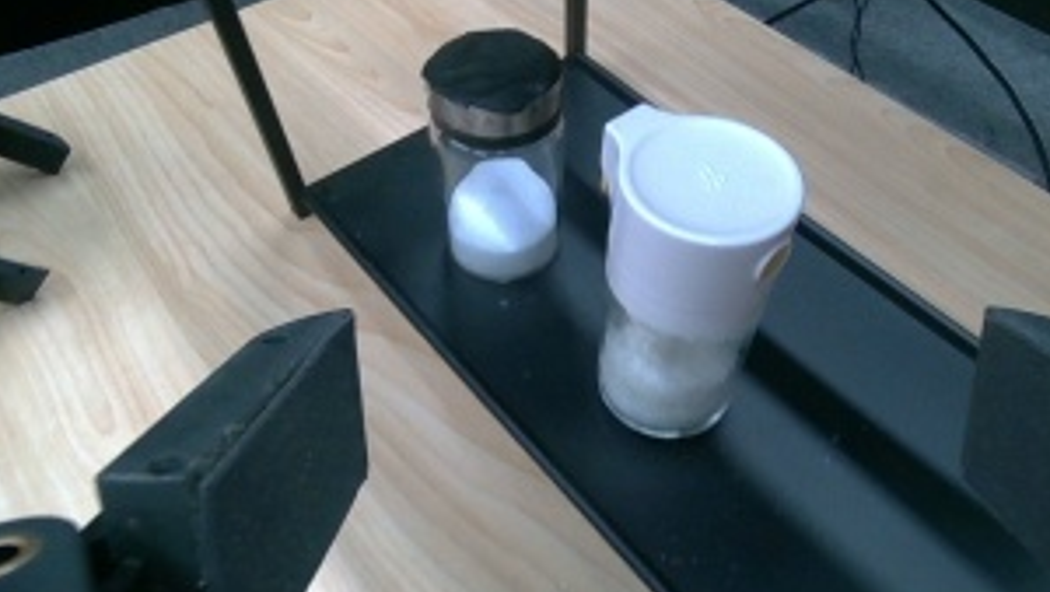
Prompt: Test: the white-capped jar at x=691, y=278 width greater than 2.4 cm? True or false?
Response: True.

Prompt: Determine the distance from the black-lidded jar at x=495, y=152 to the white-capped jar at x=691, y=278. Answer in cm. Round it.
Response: 11 cm.

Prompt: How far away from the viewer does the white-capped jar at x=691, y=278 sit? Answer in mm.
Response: 236 mm.

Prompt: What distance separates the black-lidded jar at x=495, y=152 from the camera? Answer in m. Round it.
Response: 0.31 m.

